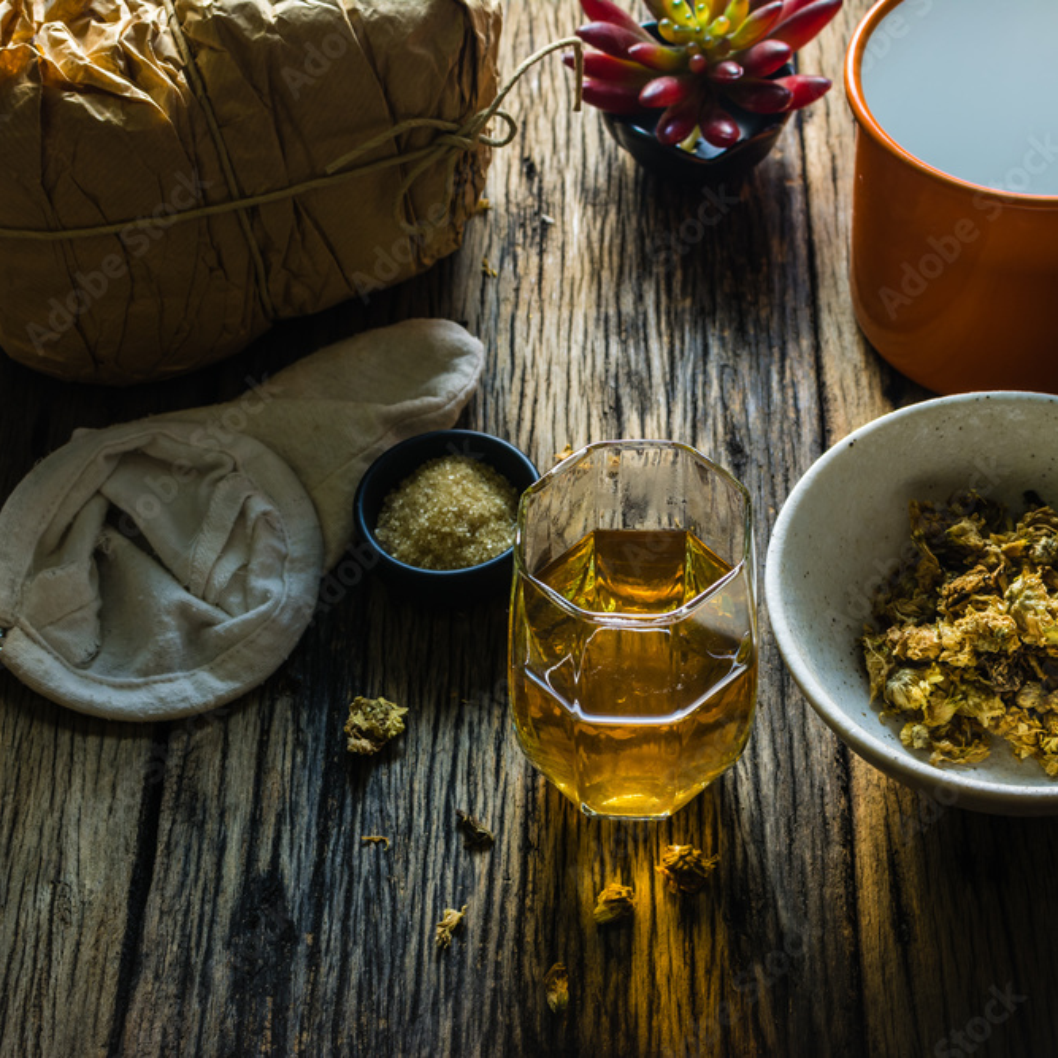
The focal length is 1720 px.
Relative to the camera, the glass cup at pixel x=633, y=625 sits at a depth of 0.404 m.
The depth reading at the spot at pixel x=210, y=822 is 0.463 m.
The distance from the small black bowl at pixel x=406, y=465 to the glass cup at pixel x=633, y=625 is 0.122 m.
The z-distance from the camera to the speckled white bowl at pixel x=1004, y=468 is 0.469 m.
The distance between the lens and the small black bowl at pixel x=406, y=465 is 0.501 m.
